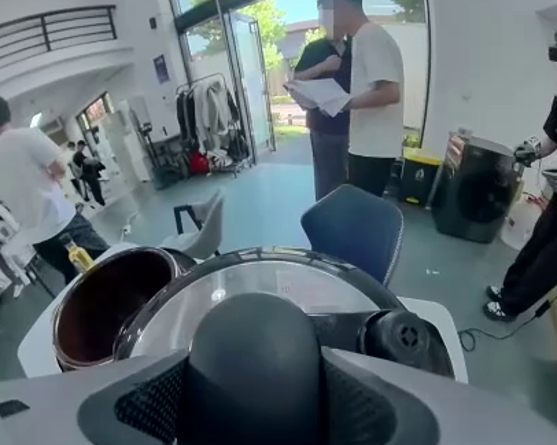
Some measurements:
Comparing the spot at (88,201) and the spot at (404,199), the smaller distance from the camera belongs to the spot at (404,199).
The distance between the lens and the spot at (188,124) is 336 cm.
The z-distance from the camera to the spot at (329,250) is 94 cm.
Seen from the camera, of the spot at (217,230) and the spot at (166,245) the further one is the spot at (166,245).
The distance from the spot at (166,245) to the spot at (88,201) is 493 cm.
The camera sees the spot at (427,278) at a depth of 160 cm.
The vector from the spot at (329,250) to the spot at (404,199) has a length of 210 cm.
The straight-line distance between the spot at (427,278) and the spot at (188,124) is 404 cm.
